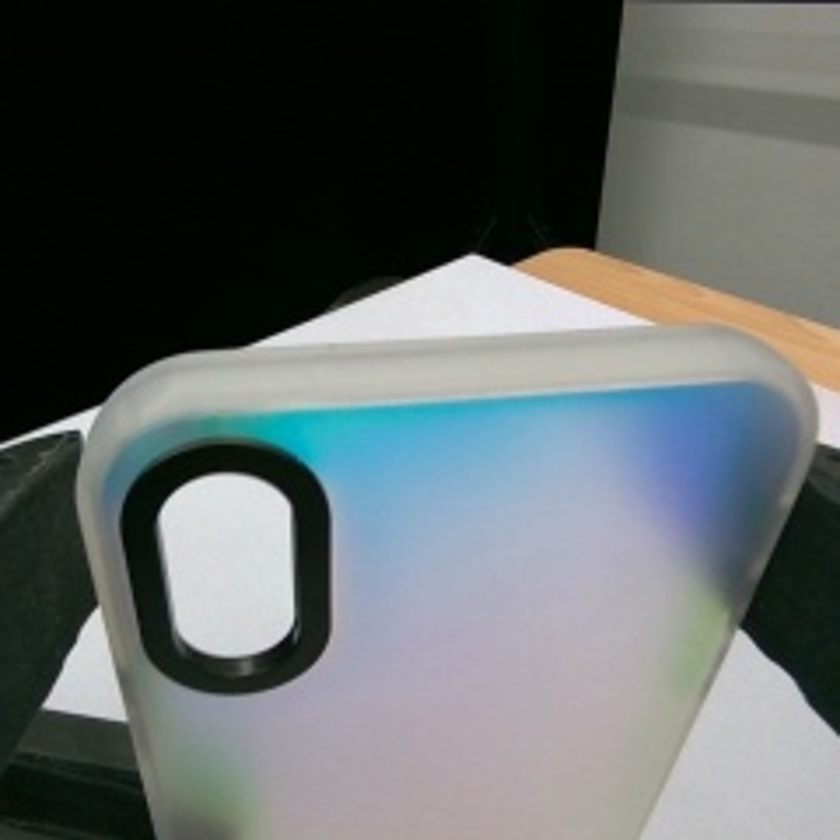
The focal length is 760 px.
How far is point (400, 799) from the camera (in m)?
0.10
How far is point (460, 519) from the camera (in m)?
0.07
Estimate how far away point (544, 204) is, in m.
1.51
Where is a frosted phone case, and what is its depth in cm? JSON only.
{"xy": [537, 481], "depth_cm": 7.3}
